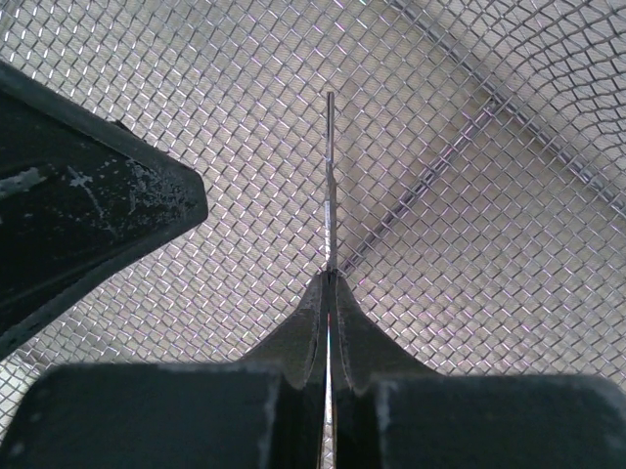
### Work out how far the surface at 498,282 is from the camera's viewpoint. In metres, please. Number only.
0.158

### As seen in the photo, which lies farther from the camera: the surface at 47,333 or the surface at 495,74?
surface at 47,333

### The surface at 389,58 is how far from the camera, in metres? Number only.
0.145

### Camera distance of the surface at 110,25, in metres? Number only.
0.156

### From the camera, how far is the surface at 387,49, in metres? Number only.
0.144

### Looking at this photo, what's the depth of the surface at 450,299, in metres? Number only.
0.162

